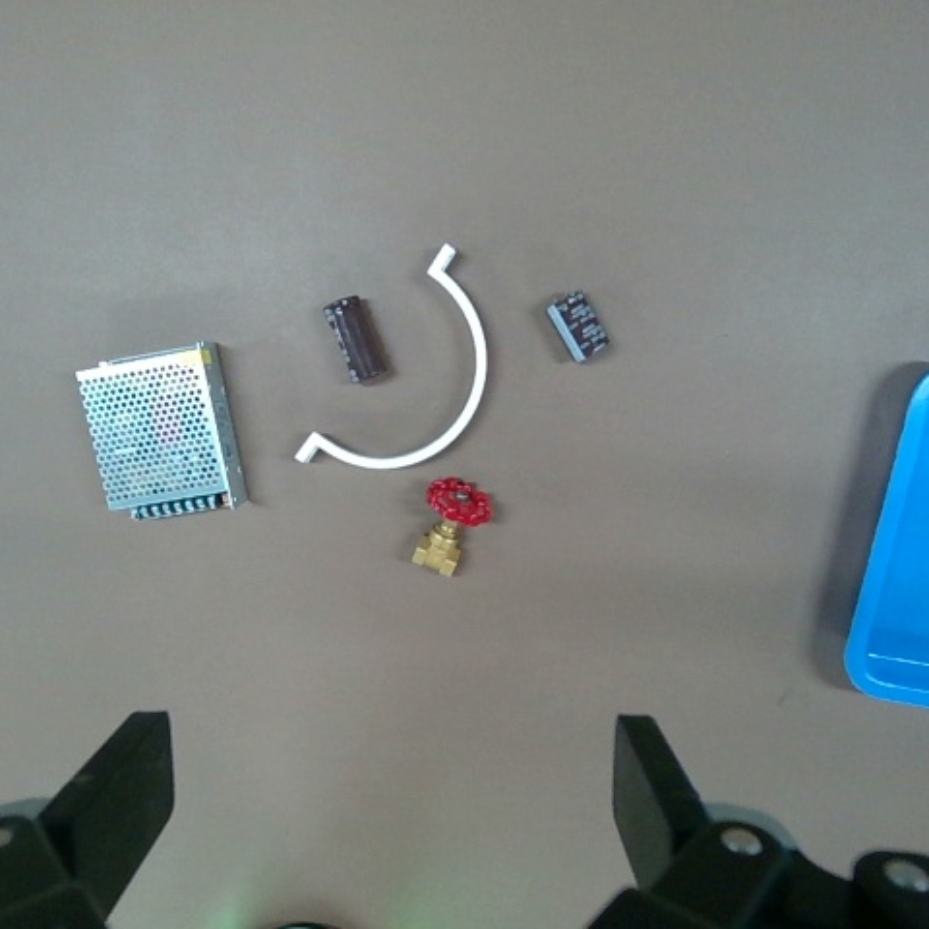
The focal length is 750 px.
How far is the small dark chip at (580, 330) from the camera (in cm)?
53.9
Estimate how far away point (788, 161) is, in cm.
54.5
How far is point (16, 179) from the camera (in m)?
0.577
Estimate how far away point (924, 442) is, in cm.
57.0
